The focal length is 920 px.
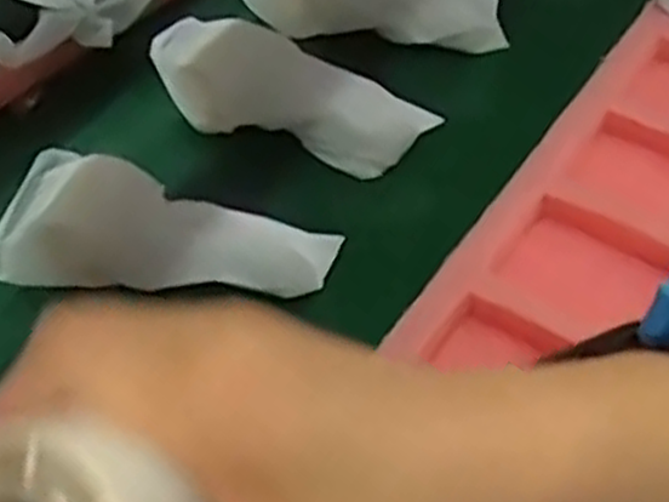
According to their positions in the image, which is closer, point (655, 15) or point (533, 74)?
point (655, 15)

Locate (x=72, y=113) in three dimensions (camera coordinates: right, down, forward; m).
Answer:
(-0.191, -0.100, 0.681)

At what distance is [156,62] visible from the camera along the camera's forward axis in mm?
616

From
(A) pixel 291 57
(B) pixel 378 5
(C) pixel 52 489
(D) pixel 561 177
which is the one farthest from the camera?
(B) pixel 378 5

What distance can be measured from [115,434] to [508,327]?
0.283 metres

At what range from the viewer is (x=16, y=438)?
22.4 cm

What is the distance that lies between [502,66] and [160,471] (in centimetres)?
50.0

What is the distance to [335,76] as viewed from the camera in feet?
1.882

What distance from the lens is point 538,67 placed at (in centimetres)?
66.8

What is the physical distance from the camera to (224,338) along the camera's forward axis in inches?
9.74

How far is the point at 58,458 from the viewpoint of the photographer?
0.220 m

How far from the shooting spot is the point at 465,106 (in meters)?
0.638

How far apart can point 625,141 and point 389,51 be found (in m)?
0.189

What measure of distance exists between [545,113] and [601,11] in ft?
0.354

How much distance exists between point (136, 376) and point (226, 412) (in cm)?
2.4

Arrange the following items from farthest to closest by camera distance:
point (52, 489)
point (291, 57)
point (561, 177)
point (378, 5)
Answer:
point (378, 5)
point (291, 57)
point (561, 177)
point (52, 489)

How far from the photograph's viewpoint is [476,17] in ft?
2.054

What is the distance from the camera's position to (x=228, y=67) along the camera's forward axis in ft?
1.911

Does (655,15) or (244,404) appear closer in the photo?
(244,404)

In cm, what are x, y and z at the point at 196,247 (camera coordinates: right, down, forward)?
(-7.3, -0.2, 49.8)

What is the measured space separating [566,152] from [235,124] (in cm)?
21.3

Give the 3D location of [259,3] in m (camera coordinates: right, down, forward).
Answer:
(-0.054, -0.181, 0.674)

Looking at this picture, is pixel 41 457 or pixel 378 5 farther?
pixel 378 5
